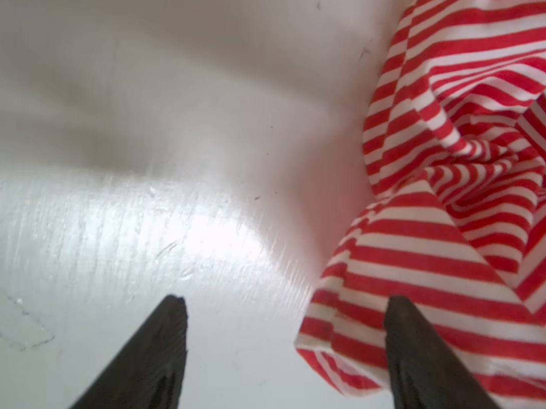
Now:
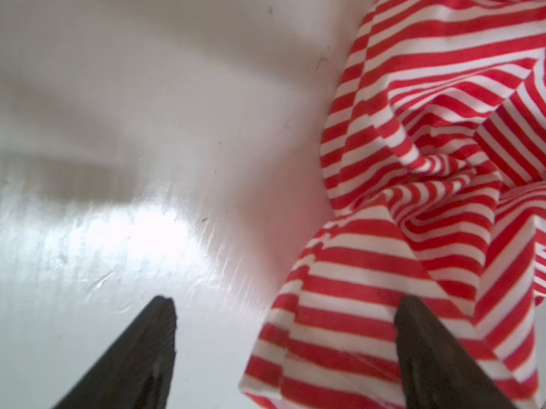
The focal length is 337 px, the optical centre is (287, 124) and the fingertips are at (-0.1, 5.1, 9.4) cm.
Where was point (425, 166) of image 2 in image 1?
[466, 149]
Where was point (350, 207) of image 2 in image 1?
[391, 190]
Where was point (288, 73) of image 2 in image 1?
[332, 63]
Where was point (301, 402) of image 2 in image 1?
[350, 356]
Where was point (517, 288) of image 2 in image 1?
out of view
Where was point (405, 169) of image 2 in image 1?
[446, 152]
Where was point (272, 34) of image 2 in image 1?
[316, 27]
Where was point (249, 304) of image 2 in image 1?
[296, 282]
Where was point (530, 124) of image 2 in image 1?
out of view
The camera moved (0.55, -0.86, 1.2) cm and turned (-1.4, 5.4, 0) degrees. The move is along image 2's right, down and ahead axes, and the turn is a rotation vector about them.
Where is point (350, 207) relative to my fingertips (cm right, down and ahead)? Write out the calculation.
In image 1: (391, 190)
Lens distortion: small
With the camera's turn undone = (391, 190) rotated by (1.4, -5.4, 0) degrees = (357, 180)
Shift in y = 180 - 207 = -27 px
Pixels from centre = 180 - 124 = 56 px
Depth = (focal length * move down - pixels from centre * move ahead) / shift = (337 * (-0.86) - 56 * 1.2) / (-27) = (-289.82 - 67.2) / (-27) = -357.02 / (-27) = 13.2 cm
Right of the camera: about 2.4 cm
Down from the camera: about 3.1 cm
From the fingertips = (right, down, depth) - fingertips = (2.4, 3.1, 13.2) - (-0.1, 5.1, 9.4) = (2.5, -2.0, 3.8) cm
Between the fingers? no
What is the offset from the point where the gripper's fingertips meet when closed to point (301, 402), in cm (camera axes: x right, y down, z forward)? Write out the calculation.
In image 1: (350, 356)
Lens distortion: small
With the camera's turn undone = (350, 356) rotated by (1.4, -5.4, 0) degrees = (317, 341)
Shift in y = 341 - 402 = -61 px
Pixels from centre = 341 - 124 = 217 px
Depth = (focal length * move down - pixels from centre * move ahead) / shift = (337 * (-0.86) - 217 * 1.2) / (-61) = (-289.82 - 260.4) / (-61) = -550.22 / (-61) = 9.0 cm
Right of the camera: about 0.4 cm
Down from the camera: about 7.0 cm
From the fingertips = (right, down, depth) - fingertips = (0.4, 7.0, 9.0) - (-0.1, 5.1, 9.4) = (0.5, 1.9, -0.4) cm
Between the fingers? maybe
